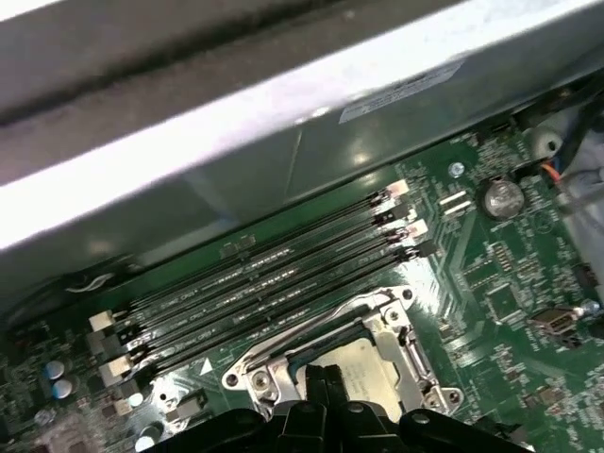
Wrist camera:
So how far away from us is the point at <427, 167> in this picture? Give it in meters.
Approx. 0.194 m.

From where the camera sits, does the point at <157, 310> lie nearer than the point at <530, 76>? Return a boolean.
False

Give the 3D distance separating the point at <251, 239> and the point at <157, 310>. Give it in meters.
Approx. 0.055 m.

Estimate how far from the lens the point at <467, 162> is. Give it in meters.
Approx. 0.196 m.

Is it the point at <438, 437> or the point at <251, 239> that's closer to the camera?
The point at <438, 437>.

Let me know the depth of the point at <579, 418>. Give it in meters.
Approx. 0.189 m.

